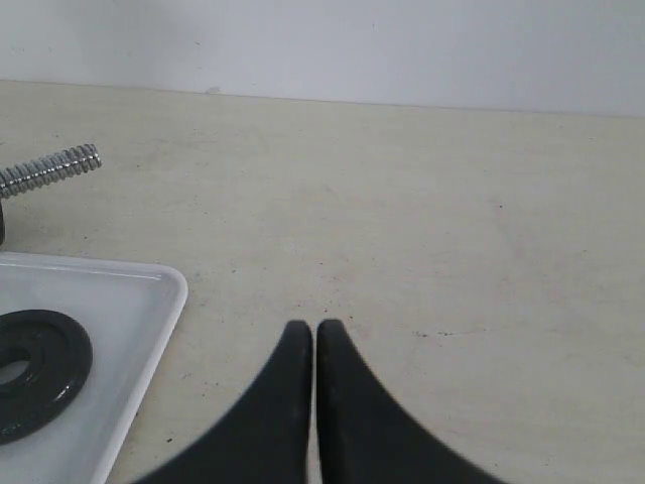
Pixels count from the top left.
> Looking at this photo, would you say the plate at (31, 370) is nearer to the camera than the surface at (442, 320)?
Yes
